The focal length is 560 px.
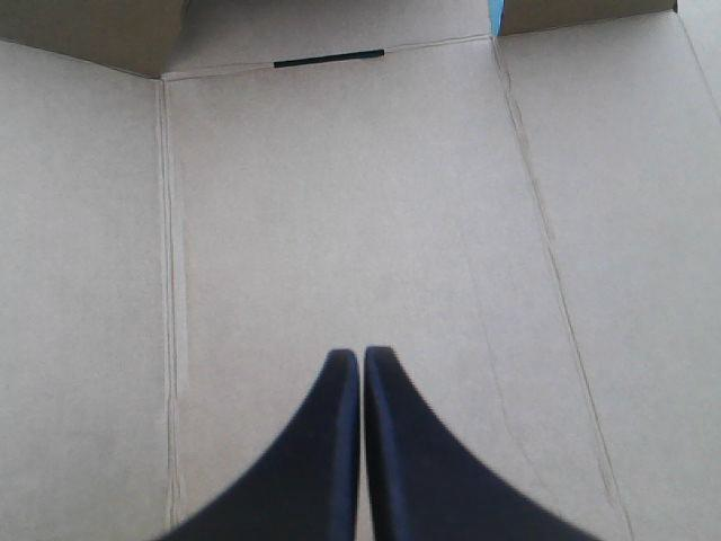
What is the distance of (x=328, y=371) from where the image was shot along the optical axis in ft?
0.341

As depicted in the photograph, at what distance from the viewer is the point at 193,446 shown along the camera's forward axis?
245mm

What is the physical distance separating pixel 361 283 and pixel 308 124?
0.090 metres

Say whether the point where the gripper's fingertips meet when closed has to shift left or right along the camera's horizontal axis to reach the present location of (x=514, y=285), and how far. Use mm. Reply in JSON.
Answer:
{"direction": "right", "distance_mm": 73}

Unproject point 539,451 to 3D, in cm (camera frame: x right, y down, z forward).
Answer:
(7.9, 9.0, 24.2)

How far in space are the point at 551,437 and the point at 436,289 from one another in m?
0.081

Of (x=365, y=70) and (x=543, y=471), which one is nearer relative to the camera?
(x=543, y=471)

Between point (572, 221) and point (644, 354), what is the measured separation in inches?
2.70

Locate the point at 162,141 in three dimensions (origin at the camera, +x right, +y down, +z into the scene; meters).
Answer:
(-0.101, -0.053, 0.291)

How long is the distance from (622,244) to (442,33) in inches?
5.77

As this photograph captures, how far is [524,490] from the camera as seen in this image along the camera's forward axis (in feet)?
0.783

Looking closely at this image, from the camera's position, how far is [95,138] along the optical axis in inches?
11.50

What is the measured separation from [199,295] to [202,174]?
64 millimetres

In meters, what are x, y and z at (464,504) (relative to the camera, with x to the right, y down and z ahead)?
(0.012, 0.030, 0.065)

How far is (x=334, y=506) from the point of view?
2.53 inches

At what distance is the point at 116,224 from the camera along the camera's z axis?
0.277m

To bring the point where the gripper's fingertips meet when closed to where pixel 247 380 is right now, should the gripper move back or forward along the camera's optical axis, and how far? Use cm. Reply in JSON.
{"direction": "forward", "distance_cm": 13.3}

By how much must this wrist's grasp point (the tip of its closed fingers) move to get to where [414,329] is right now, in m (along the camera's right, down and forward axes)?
(0.025, 0.009, 0.139)

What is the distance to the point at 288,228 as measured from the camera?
0.902 feet

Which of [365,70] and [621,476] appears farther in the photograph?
[365,70]

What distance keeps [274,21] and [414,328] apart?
18.7 centimetres

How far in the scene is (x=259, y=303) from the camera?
0.263 metres

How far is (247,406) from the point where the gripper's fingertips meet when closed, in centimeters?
14.5

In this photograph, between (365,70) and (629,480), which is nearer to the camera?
(629,480)

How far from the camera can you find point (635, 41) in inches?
11.93
